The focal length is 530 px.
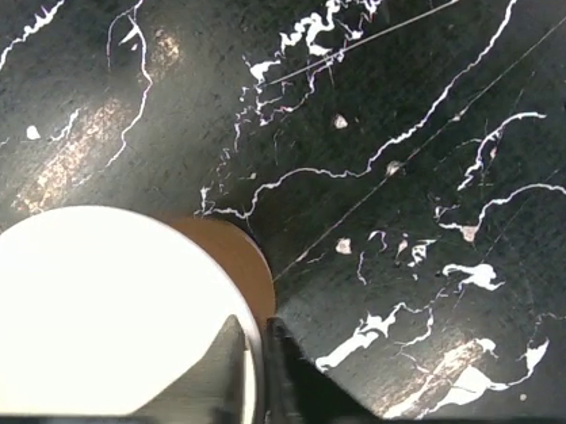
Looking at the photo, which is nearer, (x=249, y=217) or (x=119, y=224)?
(x=119, y=224)

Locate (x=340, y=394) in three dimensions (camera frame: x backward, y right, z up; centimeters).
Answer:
(-9.0, 1.0, -3.2)

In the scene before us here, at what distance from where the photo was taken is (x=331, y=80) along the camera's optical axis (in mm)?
208

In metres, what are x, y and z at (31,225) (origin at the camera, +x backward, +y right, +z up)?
(-0.126, -0.061, -0.003)

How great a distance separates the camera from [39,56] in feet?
0.703

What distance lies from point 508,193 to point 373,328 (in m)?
0.075

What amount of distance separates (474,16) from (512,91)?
3.1cm

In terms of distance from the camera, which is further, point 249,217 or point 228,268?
point 249,217

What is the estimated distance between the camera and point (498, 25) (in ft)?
0.663

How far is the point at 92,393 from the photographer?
141mm

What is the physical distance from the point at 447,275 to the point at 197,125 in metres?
0.117

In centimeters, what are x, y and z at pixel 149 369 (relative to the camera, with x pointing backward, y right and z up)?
(-14.1, -3.7, -4.3)

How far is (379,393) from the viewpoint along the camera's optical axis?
8.82 inches

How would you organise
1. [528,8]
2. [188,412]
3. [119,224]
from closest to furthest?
[188,412]
[119,224]
[528,8]

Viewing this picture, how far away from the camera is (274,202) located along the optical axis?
0.216m

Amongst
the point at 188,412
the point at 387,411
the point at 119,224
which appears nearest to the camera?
the point at 188,412

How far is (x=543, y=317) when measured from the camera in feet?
0.706

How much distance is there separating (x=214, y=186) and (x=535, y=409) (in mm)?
164

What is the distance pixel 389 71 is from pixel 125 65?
0.103 m

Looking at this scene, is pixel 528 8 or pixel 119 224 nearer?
pixel 119 224

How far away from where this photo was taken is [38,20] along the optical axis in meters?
0.212

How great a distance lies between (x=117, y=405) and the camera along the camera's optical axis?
0.141 metres

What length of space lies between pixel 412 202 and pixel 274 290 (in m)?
0.066
